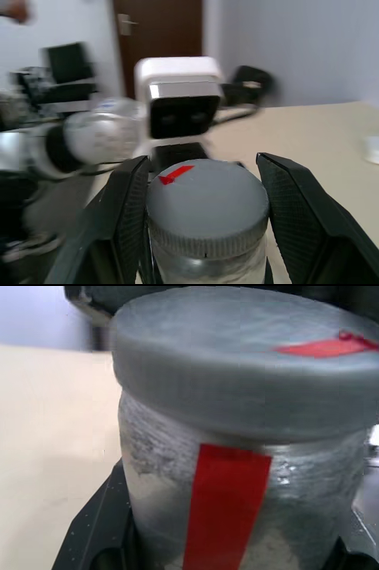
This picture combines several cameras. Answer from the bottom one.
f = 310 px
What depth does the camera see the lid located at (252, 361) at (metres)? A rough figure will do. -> 0.05 m
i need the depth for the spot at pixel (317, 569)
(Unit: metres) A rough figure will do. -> 0.06 m
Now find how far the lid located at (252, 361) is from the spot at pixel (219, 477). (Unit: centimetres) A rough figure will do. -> 2 cm
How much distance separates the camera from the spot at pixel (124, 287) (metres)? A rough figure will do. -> 0.06 m
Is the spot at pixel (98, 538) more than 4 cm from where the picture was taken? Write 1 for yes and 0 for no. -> 1
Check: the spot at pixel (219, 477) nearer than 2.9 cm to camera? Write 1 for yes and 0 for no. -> 0
